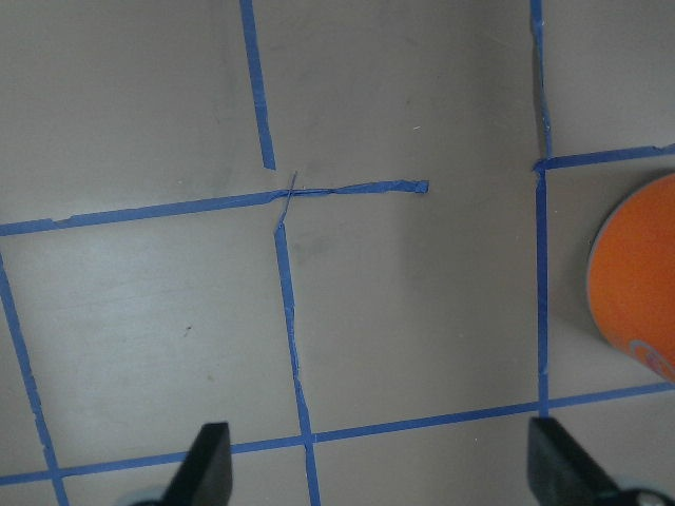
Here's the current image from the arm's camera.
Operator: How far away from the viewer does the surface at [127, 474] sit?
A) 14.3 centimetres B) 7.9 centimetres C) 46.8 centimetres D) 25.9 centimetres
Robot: C) 46.8 centimetres
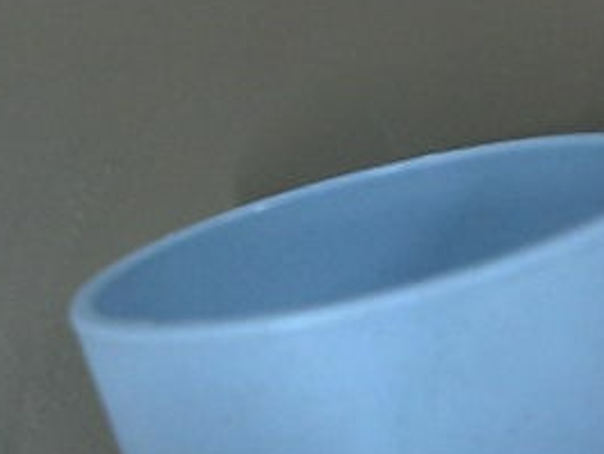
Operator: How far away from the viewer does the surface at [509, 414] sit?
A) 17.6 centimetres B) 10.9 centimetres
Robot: B) 10.9 centimetres
